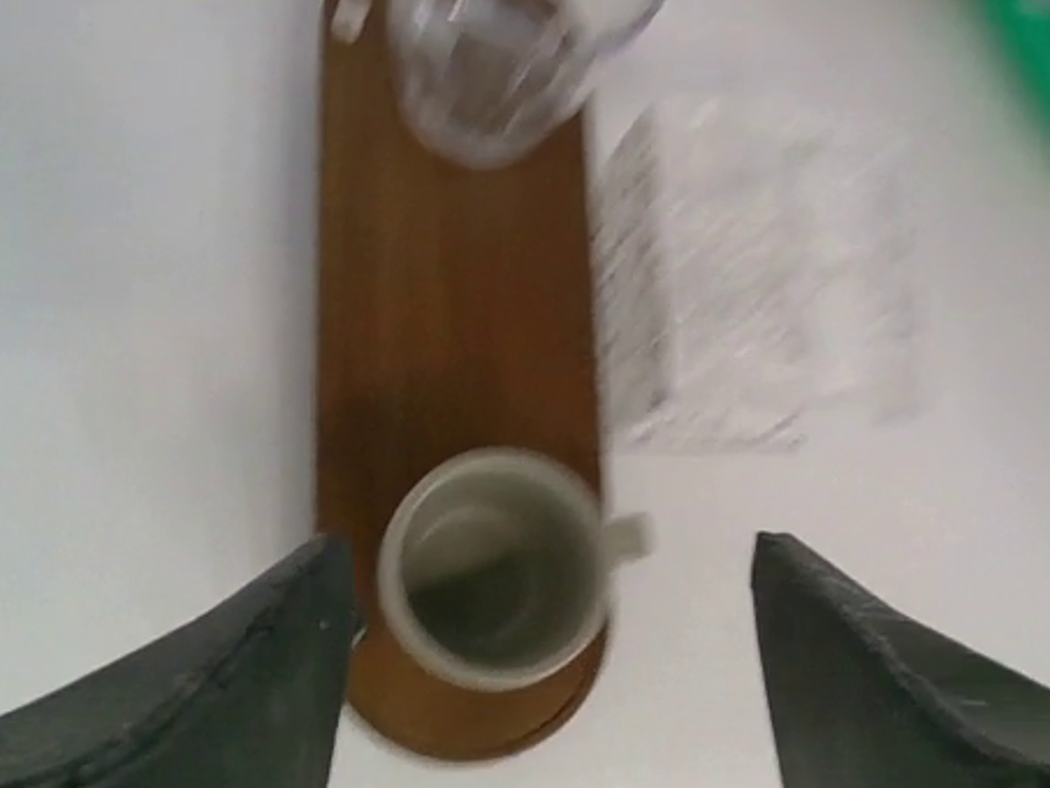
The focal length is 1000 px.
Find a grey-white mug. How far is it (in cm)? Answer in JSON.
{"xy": [499, 557], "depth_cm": 33.5}
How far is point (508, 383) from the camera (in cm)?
35.2
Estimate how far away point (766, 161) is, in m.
0.428
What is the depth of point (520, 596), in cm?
33.1
